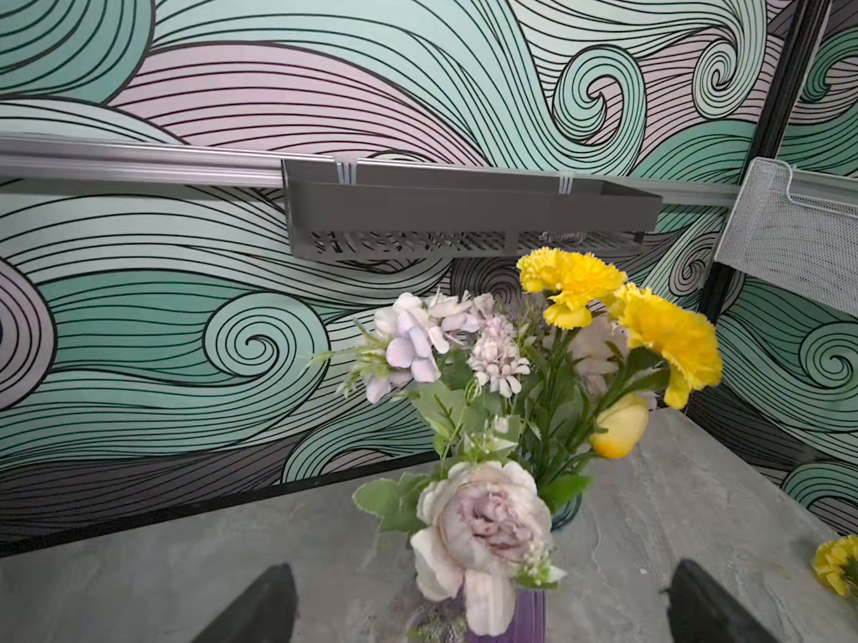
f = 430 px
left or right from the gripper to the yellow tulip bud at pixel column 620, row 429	Right
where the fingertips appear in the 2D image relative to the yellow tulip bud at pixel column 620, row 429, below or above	Below
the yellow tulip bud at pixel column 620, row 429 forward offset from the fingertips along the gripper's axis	16.2 cm
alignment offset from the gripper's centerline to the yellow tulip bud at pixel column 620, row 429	9.2 cm to the right, 9.3 cm down
